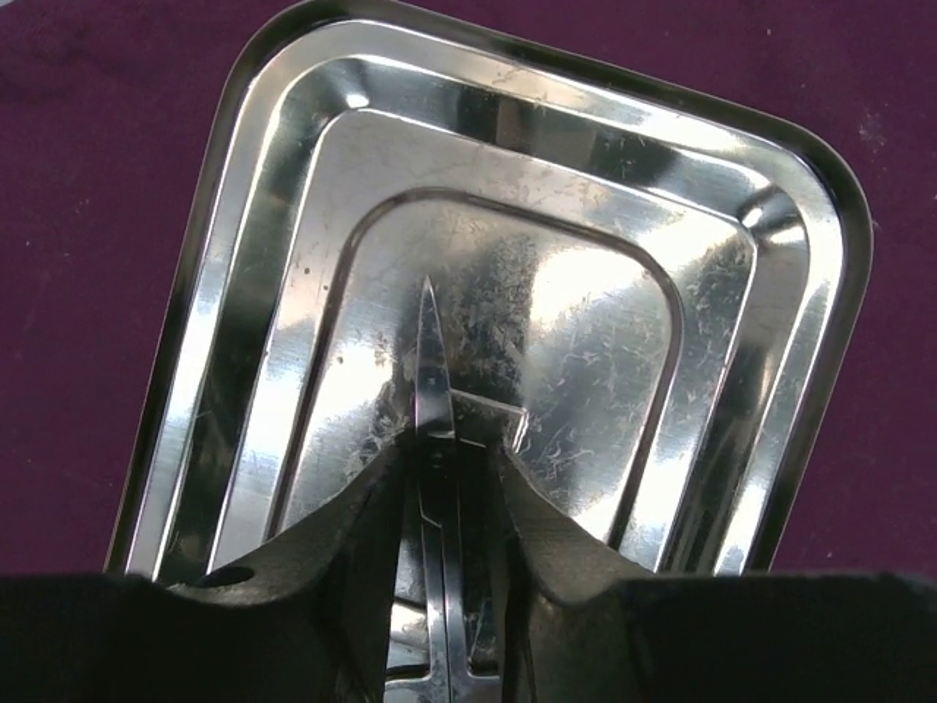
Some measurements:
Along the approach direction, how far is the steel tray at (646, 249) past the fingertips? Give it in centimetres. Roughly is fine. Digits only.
4
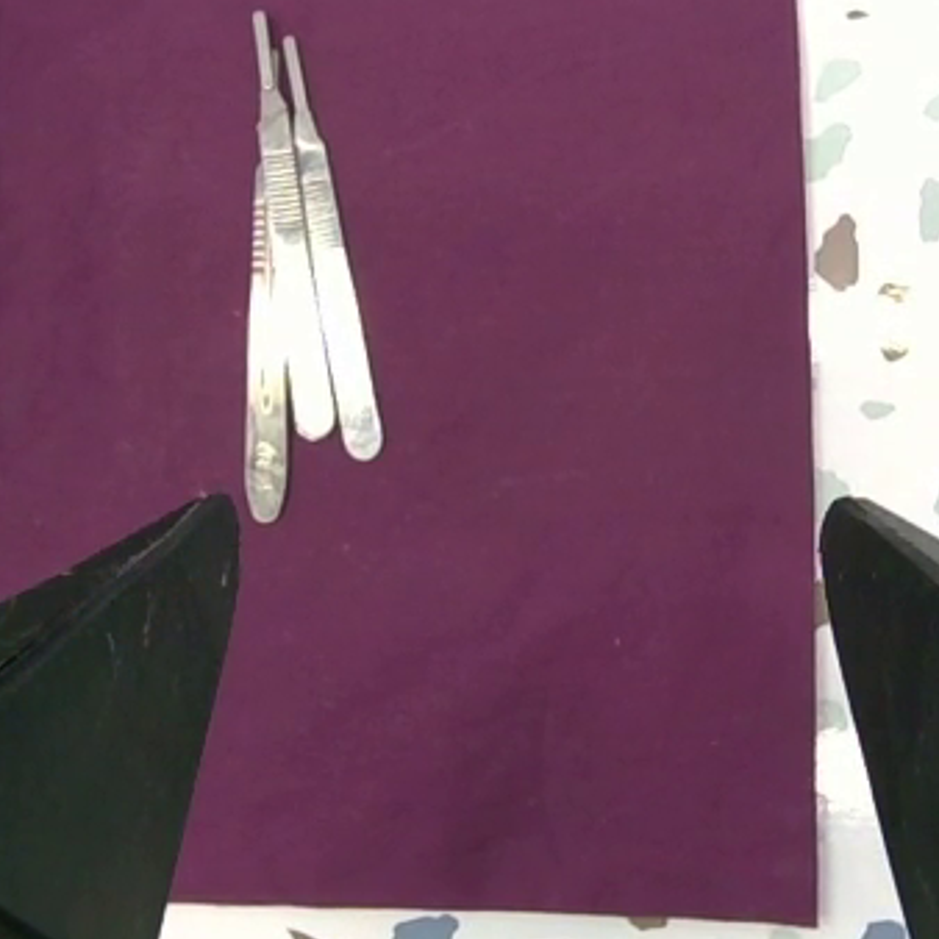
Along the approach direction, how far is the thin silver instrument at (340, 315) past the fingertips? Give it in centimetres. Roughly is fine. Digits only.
13
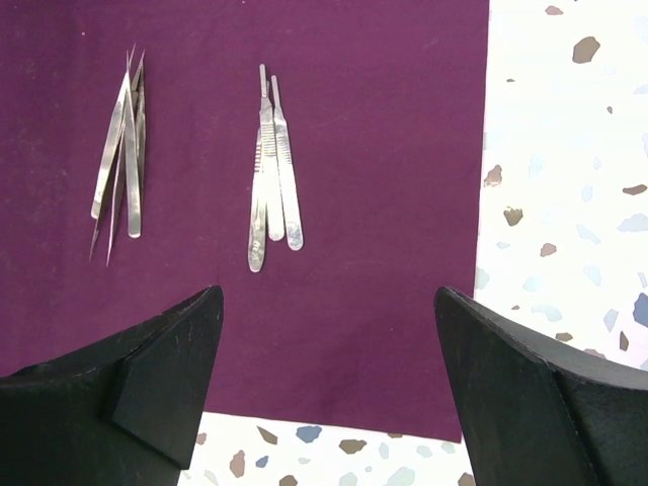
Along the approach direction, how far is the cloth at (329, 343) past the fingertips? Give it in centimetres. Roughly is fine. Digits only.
5
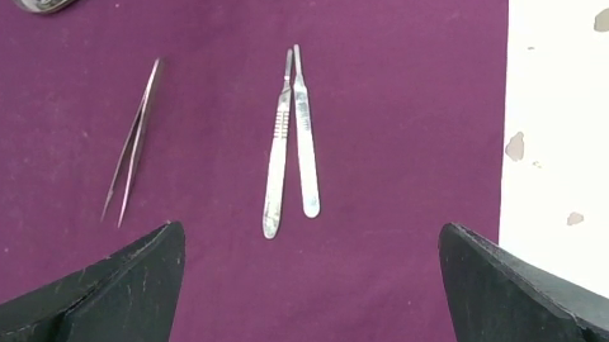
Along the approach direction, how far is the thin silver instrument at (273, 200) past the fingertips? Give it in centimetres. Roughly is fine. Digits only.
13
